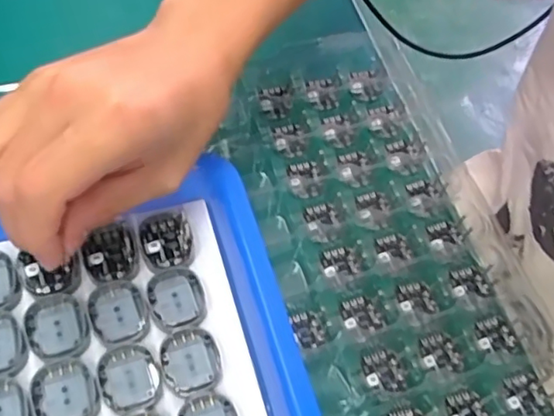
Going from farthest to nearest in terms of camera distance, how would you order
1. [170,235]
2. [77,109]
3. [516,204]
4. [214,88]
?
[516,204] > [170,235] > [214,88] > [77,109]

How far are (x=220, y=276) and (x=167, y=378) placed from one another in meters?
0.053

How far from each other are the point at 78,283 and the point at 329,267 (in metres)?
0.129

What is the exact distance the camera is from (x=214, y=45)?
0.819ft

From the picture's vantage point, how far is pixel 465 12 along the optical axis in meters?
1.366

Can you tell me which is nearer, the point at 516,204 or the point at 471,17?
the point at 516,204

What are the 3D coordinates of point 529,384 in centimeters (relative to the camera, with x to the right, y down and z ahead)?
(12.7, 8.8, 28.3)

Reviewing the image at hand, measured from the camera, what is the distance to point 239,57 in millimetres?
261

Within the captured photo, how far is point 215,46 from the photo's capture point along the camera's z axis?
250 mm

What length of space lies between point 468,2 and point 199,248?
1.296 metres

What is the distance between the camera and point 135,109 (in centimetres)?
20.6

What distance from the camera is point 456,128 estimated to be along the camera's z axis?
1.271m

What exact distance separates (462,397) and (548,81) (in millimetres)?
182

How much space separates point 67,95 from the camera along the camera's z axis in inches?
8.11

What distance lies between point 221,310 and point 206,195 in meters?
0.061

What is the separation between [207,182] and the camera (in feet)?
0.961

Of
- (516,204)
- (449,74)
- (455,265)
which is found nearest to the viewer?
(455,265)

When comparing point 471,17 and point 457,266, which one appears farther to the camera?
point 471,17

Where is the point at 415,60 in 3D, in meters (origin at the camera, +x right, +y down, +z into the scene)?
(0.326, -0.347, 1.330)

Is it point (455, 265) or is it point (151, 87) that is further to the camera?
point (455, 265)

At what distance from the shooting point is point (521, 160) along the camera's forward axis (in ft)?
1.172

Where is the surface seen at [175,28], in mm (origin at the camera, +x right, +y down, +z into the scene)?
(-45, -80, 254)

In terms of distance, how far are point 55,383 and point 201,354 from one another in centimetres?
6.0
